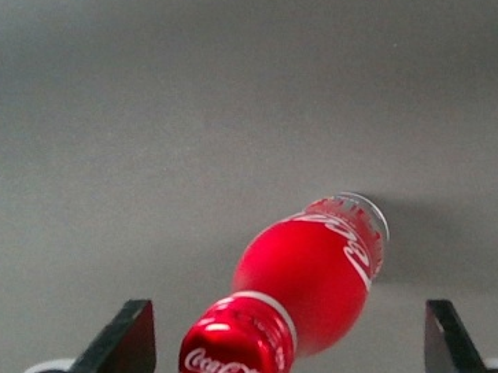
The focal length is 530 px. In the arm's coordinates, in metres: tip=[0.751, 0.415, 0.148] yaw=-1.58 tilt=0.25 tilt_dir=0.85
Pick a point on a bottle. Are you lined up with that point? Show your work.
Bottle: pixel (302, 277)
Where the gripper would land: (283, 315)
Gap right in the image ≈ 0.006 m
Gap up in the image ≈ 0.011 m
Image right, in the arm's axes = (cos(yaw), sin(yaw)) = (cos(-1.58), sin(-1.58)) = (-0.009, -1.000)
Image up, in the arm's axes = (-sin(yaw), cos(yaw)) = (1.000, -0.009)
Move = gap right · image right + gap up · image up = 0.006 · (-0.009, -1.000) + 0.011 · (1.000, -0.009) = (0.011, -0.006) m
Goal = tip + move = (0.751, 0.415) + (0.011, -0.006) = (0.762, 0.409) m
Distance to move = √(0.011² + (-0.006)²) = 0.013 m
Lined up (within 0.02 m)? 0.013 < 0.02, so yes
